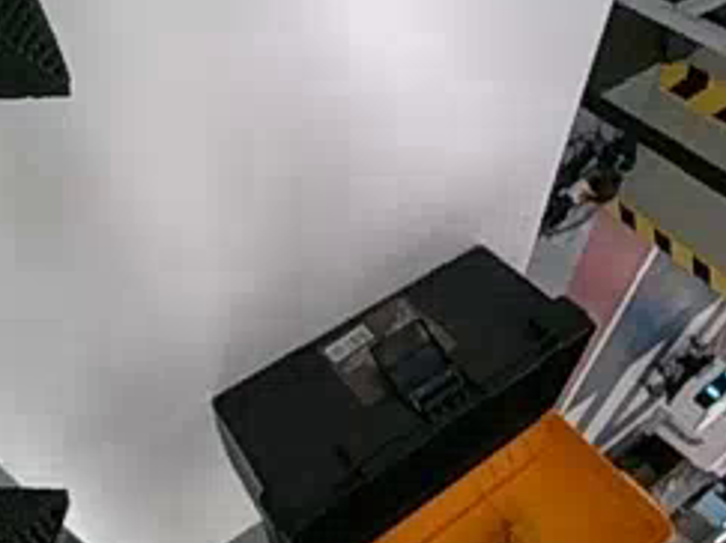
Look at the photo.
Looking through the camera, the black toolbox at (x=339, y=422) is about 55.1 cm away.
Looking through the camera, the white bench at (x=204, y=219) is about 42.8 cm away.
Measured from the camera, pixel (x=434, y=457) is 70.0 cm away.
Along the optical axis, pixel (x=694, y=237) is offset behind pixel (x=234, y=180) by 217.7 cm.
